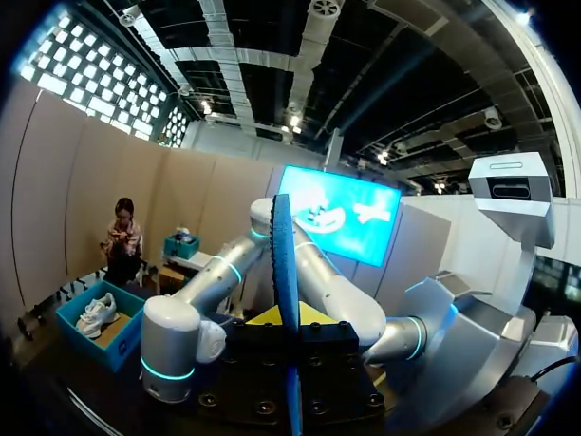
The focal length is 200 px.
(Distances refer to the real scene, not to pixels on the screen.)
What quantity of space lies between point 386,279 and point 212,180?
246.5 cm

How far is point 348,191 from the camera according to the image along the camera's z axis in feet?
5.226

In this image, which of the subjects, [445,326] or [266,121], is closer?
[445,326]

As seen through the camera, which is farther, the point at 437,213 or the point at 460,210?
the point at 437,213

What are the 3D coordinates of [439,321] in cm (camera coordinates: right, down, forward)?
(35.0, 24.0, 32.8)

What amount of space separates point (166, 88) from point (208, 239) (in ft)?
19.513

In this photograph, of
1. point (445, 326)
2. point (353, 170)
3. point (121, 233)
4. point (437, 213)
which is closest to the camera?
point (445, 326)

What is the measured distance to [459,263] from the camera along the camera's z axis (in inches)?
74.61

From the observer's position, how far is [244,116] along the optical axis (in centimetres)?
625.6

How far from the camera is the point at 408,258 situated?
213.1cm

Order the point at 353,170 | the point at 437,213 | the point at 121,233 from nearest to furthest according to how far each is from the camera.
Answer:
the point at 121,233
the point at 437,213
the point at 353,170

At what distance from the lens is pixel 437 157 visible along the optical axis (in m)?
5.044

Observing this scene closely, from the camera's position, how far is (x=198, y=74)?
437.7 cm

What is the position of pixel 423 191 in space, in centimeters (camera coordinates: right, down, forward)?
(545.6, -114.7, 688.3)

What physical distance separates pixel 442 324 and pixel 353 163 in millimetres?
7732

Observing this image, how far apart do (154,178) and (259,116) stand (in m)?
5.127

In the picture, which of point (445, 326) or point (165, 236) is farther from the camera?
point (165, 236)

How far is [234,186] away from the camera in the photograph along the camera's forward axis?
2.290 m

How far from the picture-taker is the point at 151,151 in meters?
2.159

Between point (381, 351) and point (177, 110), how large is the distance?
8.190 metres

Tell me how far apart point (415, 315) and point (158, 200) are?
3018mm

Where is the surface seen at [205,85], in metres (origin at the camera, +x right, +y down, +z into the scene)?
(-2.722, -4.255, 4.997)

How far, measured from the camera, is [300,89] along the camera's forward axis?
4204 mm
